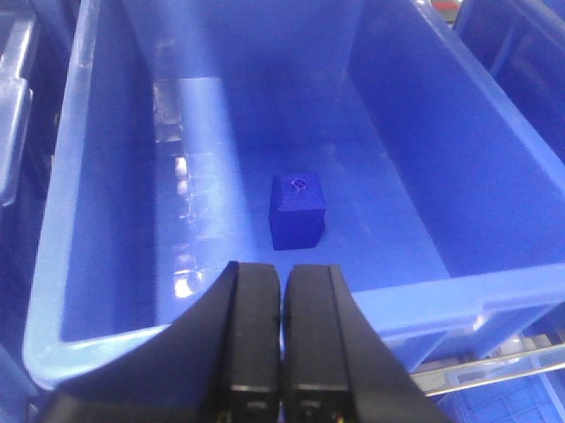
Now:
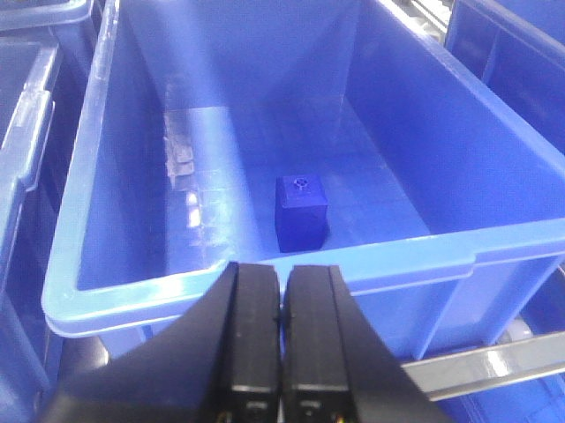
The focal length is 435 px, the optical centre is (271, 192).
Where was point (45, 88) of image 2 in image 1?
[21, 75]
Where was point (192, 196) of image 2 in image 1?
[183, 182]
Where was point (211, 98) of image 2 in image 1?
[203, 68]
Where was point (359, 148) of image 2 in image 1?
[359, 132]
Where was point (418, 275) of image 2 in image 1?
[425, 325]
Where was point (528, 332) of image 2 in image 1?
[518, 341]
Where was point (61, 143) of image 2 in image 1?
[41, 133]
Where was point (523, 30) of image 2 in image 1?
[544, 19]
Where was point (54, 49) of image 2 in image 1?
[30, 22]
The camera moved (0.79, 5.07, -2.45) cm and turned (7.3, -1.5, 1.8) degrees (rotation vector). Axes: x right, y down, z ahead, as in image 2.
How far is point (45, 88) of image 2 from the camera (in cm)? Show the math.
In image 1: (21, 75)
Lens distortion: small
Corrected for the turn = (21, 75) rotated by (-7.3, 1.5, -1.8) degrees = (39, 141)
Disparity in y = 141 - 88 = 53 px
Pixels from centre = 141 - 192 = -51 px
Depth = (focal length * move down - pixels from centre * move ahead) / disparity = (435 * 5.07 - (-51) * (-2.45)) / 53 = (2205.45 - 124.95) / 53 = 2080.5 / 53 = 39.3 cm
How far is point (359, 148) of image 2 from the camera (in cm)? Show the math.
In image 1: (359, 132)
Lens distortion: small
Corrected for the turn = (359, 132) rotated by (-7.3, 1.5, -1.8) degrees = (369, 185)
Disparity in y = 185 - 148 = 37 px
Pixels from centre = 185 - 192 = -7 px
Depth = (focal length * move down - pixels from centre * move ahead) / disparity = (435 * 5.07 - (-7) * (-2.45)) / 37 = (2205.45 - 17.15) / 37 = 2188.3 / 37 = 59.1 cm
